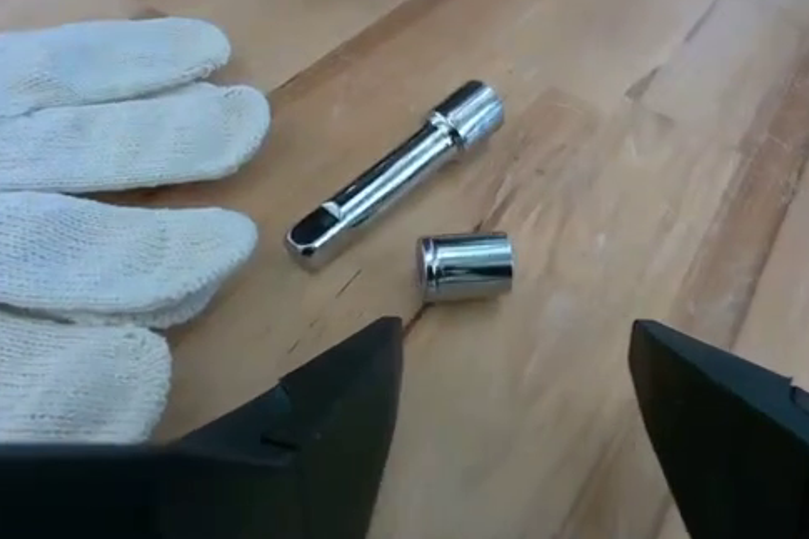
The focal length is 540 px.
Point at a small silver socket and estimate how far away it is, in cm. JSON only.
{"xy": [466, 267], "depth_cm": 12.6}
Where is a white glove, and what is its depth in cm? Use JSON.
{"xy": [64, 229], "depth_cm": 11.7}
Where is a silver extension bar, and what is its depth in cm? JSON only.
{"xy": [389, 181], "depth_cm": 13.9}
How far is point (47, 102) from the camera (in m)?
0.138
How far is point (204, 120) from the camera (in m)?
0.144
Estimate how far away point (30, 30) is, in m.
0.168
